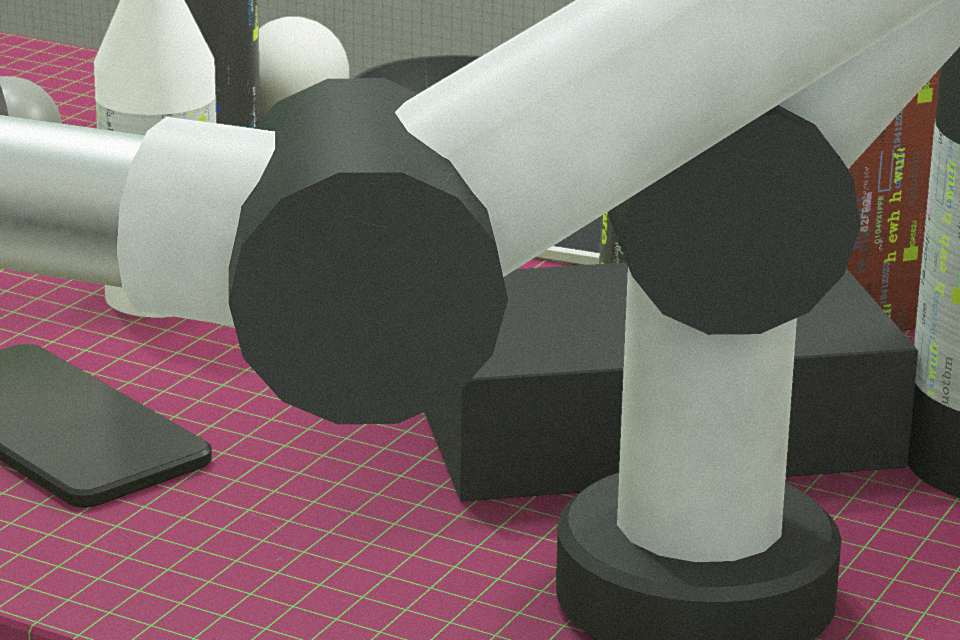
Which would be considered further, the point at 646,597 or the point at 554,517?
the point at 554,517

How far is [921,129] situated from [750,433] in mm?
319

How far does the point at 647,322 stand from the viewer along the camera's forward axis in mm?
908

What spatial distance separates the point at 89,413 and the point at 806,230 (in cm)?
38.1

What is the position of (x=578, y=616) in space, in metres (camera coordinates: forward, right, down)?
(0.947, 0.038, 0.113)

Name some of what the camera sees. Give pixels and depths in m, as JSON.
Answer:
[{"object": "phone", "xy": [85, 432], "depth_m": 1.088}]

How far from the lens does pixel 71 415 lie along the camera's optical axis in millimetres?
1103

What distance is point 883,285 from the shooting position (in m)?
1.21

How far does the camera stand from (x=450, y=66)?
58.97 inches

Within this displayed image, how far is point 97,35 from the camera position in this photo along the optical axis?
1.96 meters

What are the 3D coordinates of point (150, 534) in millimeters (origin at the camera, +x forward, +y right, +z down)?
(1020, -136, 88)

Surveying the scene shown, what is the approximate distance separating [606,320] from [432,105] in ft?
1.06

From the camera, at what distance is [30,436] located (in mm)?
1083

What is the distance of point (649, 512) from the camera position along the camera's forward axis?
935 millimetres

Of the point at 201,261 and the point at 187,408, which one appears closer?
the point at 201,261

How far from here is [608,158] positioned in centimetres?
78.3

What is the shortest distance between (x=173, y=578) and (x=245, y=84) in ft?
1.61

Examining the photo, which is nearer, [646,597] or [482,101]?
[482,101]
